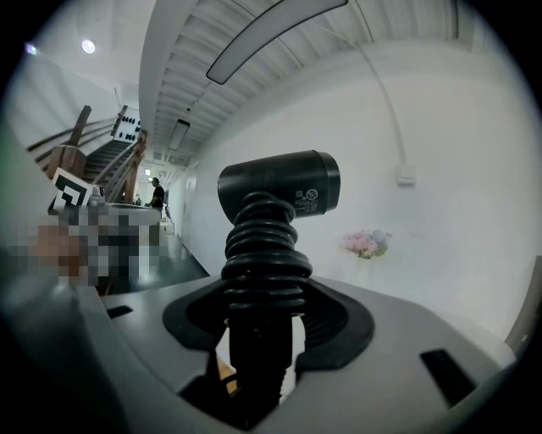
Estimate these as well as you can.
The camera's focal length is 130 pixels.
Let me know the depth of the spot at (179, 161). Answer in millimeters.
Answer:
~3506 millimeters.
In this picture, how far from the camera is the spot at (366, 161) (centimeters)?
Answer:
~54.2 centimeters.
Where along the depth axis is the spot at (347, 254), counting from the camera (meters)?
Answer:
~0.576 meters.
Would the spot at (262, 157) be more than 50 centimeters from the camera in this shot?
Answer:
Yes.
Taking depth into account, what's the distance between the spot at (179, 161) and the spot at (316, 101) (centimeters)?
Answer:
~438.4 centimeters.
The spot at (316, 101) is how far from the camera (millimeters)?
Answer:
~748 millimeters.
